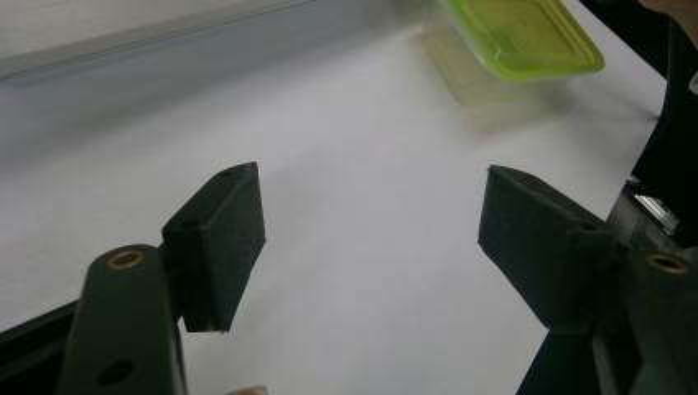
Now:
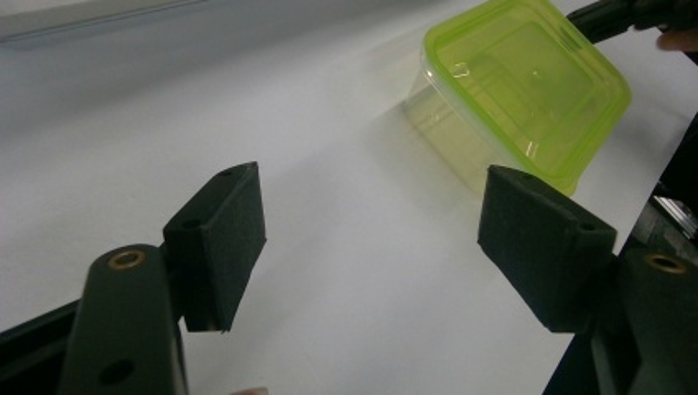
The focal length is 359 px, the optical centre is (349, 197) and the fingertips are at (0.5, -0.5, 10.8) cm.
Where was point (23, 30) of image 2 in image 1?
[25, 68]
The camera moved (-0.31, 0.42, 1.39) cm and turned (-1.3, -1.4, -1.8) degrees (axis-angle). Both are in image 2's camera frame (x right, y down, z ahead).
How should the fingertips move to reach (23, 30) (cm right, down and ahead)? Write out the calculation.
In image 1: (25, 68)
Lens distortion: small
Corrected for the turn = (25, 68) rotated by (1.3, 1.4, 1.8) degrees = (42, 52)
Shift in y = 52 − 30 = 22 px
Pixels from centre = 52 − 197 = -145 px
Depth = (focal length × move down − pixels from centre × move ahead) / shift = (359 × 0.42 − (-145) × 1.39) / 22 = (150.78 − (-201.55)) / 22 = 352.33 / 22 = 16.0 cm
Right of the camera = (x − centre x) × depth / focal length = (23 − 349) × 16.0 / 359 = -14.5 cm
Down from the camera = (y − centre y) × depth / focal length = (30 − 197) × 16.0 / 359 = -7.4 cm
Offset = (right, down, depth) − fingertips = (-14.5, -7.4, 16.0) − (0.5, -0.5, 10.8) = (-15.0, -6.9, 5.2) cm
If I closed now, would that point be between the fingertips? no
